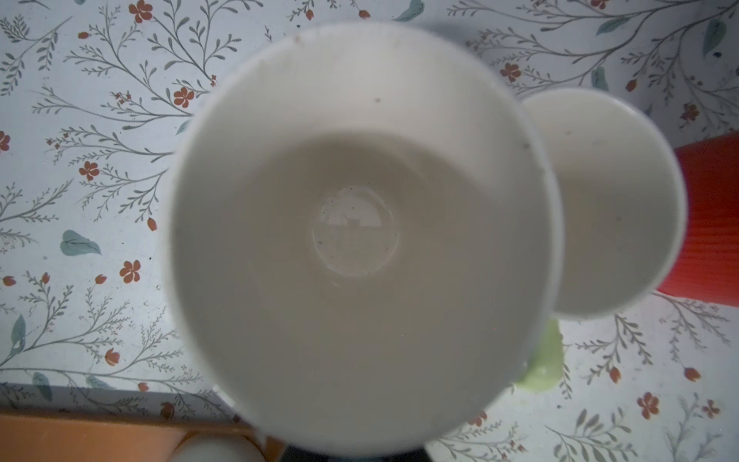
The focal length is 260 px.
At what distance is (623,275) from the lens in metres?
0.101

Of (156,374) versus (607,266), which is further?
(156,374)

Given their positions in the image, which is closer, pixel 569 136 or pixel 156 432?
pixel 569 136

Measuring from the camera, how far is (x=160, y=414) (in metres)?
0.192

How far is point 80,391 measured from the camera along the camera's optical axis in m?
0.193

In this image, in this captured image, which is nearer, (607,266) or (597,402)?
(607,266)

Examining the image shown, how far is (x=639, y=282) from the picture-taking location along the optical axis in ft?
0.317

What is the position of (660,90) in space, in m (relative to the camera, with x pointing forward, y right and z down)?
(0.204, 0.240, -0.099)

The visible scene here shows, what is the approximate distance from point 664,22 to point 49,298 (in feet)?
1.713

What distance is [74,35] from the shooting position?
20.8 cm

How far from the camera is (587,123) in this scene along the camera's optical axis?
0.107 m

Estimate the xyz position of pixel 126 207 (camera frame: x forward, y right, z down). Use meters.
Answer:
(0.201, -0.179, -0.013)

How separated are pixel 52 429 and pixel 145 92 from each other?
0.246m

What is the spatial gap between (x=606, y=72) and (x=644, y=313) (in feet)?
0.580

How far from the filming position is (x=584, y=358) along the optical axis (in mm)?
193

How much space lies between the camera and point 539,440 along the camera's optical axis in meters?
0.190

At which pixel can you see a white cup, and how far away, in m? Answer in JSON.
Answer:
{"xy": [351, 224], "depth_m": 0.147}

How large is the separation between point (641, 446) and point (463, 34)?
12.57 inches
